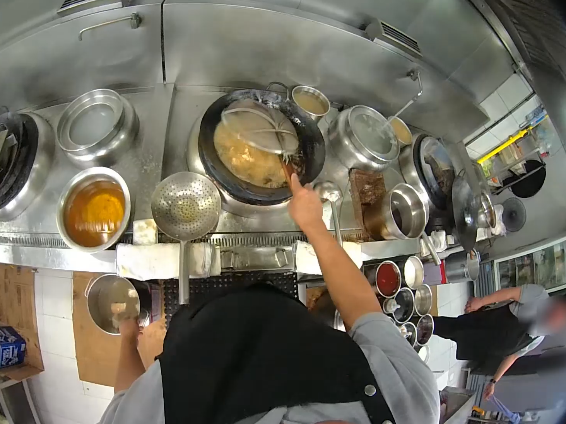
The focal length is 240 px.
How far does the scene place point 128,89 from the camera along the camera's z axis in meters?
0.927

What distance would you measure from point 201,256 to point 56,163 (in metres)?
0.889

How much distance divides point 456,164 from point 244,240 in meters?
1.927

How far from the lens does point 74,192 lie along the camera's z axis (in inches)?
23.04

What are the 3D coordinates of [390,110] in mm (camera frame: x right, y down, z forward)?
(635, -585, 1195)

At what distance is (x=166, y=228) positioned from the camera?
2.369ft

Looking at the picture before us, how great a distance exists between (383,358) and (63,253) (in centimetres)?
100.7

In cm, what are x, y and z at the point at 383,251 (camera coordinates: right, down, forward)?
(48.7, 18.6, 106.7)

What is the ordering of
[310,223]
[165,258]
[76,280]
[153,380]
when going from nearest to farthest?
[153,380]
[310,223]
[165,258]
[76,280]

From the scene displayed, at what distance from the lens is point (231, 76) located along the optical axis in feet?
3.420

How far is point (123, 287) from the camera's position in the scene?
887 mm

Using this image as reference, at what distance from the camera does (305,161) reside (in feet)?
2.863

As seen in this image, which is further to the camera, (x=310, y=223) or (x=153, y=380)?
(x=310, y=223)

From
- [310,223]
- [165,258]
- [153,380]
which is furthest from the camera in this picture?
[165,258]

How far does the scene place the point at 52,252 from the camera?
56.1cm

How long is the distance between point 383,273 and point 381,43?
3.391 ft

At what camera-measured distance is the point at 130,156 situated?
0.848 m

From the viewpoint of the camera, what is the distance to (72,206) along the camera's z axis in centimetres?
61.6

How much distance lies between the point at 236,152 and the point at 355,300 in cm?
58.9

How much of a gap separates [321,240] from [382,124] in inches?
35.95

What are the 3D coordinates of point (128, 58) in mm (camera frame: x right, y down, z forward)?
(-806, -864, 895)

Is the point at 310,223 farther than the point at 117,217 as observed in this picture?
No
